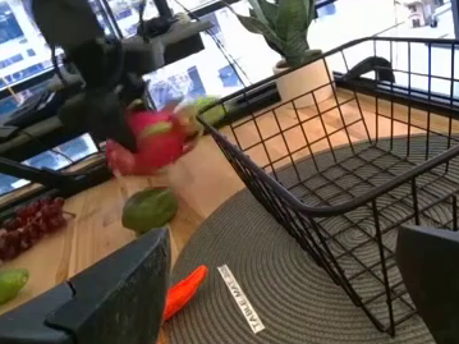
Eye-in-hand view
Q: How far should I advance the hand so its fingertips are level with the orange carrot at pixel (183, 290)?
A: 8 inches.
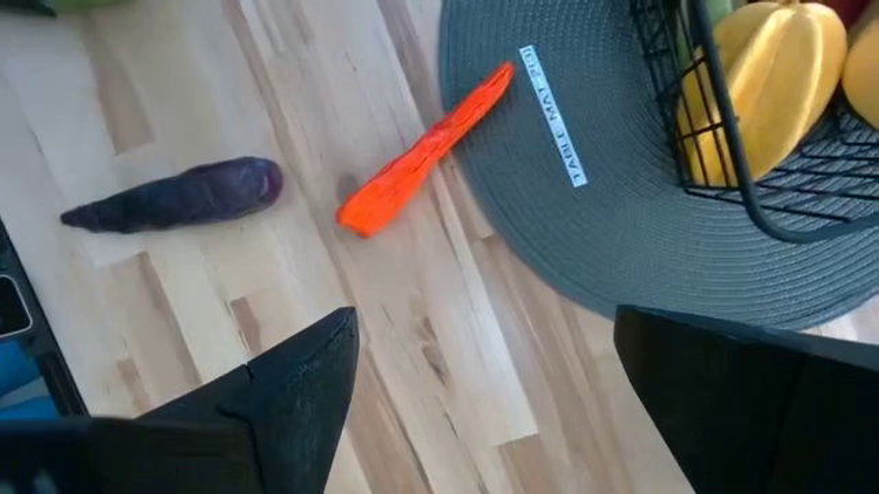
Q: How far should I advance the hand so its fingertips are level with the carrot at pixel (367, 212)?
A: 7 inches.
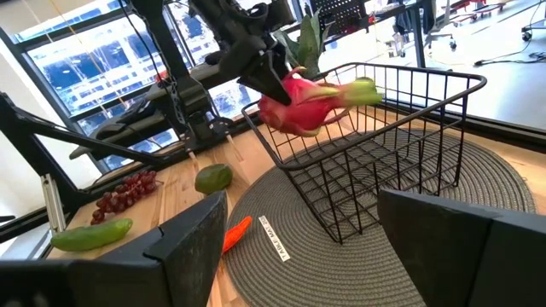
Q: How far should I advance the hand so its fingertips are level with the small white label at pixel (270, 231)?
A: 9 inches.
